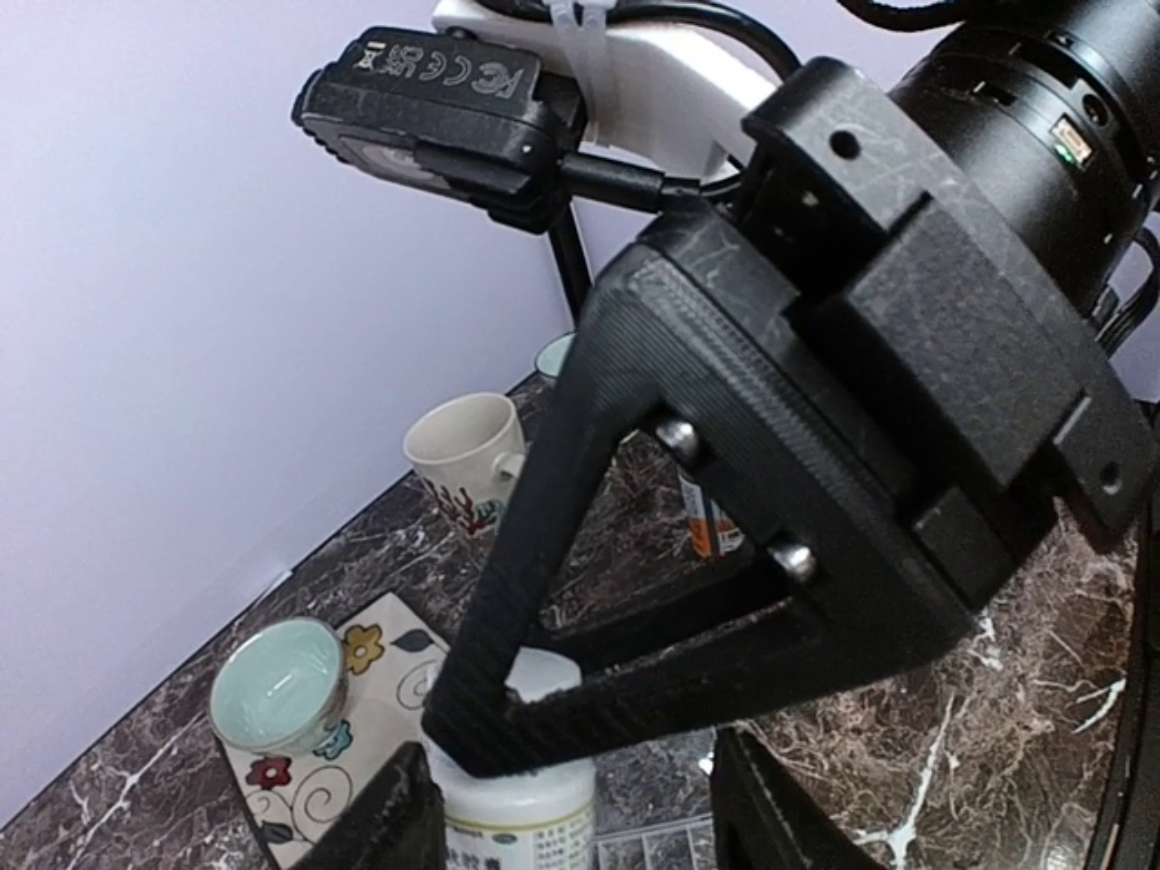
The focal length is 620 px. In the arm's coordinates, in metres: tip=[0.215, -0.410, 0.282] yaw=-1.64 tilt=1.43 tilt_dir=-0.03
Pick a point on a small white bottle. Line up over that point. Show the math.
Small white bottle: at (530, 820)
Going straight down, the gripper lands at: (579, 767)
Offset right in the image ≈ -0.010 m
Offset up in the image ≈ -0.006 m
Image right, in the arm's axes = (cos(yaw), sin(yaw)) = (cos(-1.64), sin(-1.64)) = (-0.069, -0.998)
Image up, in the arm's axes = (-sin(yaw), cos(yaw)) = (0.998, -0.069)
Move = offset right × image right + offset up × image up = -0.010 × (-0.069, -0.998) + (-0.006) × (0.998, -0.069) = (-0.005, 0.010) m
New position = tip + move = (0.215, -0.410) + (-0.005, 0.010) = (0.210, -0.400) m
Length of the move = √((-0.005)² + 0.010²) = 0.011 m
Lined up before the move (within 0.02 m)? 0.011 < 0.02, so yes
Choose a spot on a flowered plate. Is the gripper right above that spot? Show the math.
Flowered plate: at (296, 796)
Going straight down, the gripper lands at: (579, 767)
Offset right in the image ≈ -0.273 m
Offset up in the image ≈ 0.124 m (measured in the arm's xy plane; from this camera angle, the point appears below the landing spot)
Image right, in the arm's axes = (cos(yaw), sin(yaw)) = (cos(-1.64), sin(-1.64)) = (-0.069, -0.998)
Image up, in the arm's axes = (-sin(yaw), cos(yaw)) = (0.998, -0.069)
Move = offset right × image right + offset up × image up = -0.273 × (-0.069, -0.998) + 0.124 × (0.998, -0.069) = (0.143, 0.264) m
New position = tip + move = (0.215, -0.410) + (0.143, 0.264) = (0.358, -0.146) m
Length of the move = √(0.143² + 0.264²) = 0.300 m
Lined up (within 0.02 m)? 0.300 ≥ 0.02, so no
